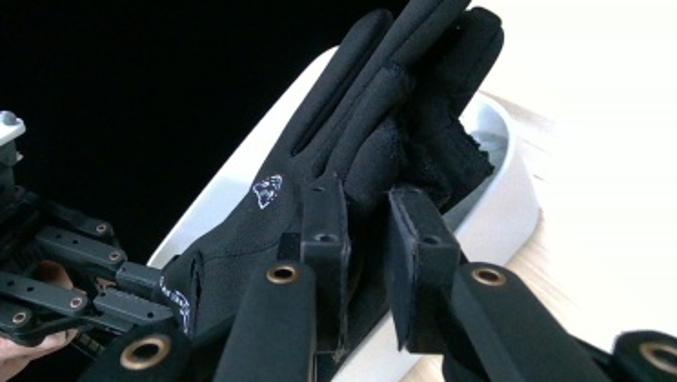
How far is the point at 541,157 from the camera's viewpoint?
0.921 feet

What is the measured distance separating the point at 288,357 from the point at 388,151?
5.6 cm

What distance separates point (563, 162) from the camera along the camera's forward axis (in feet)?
0.887

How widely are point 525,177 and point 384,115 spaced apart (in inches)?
5.70

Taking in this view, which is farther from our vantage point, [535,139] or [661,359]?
[535,139]

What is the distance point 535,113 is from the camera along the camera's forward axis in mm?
298

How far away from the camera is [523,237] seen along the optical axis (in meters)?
0.248

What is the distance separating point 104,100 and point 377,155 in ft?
2.262

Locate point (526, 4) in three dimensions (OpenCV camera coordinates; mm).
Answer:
(167, -166, 351)

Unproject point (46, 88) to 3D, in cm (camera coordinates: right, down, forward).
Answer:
(-45.5, -16.0, 59.2)

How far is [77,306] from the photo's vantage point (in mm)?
185

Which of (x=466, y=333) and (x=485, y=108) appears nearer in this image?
(x=466, y=333)

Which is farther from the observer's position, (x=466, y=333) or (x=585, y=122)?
(x=585, y=122)

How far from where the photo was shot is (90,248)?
213mm

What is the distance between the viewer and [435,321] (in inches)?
3.06

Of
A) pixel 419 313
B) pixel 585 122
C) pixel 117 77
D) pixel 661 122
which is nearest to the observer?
pixel 419 313

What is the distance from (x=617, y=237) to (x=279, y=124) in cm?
24.9

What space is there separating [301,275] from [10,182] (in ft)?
0.721

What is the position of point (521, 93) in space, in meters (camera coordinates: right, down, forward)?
(0.144, -0.077, 0.314)

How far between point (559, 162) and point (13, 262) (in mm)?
333

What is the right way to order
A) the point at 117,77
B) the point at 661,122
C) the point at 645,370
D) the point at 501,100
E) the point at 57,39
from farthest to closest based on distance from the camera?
the point at 117,77 > the point at 57,39 > the point at 501,100 > the point at 661,122 > the point at 645,370

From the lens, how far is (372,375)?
0.220m

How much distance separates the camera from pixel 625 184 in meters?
0.244
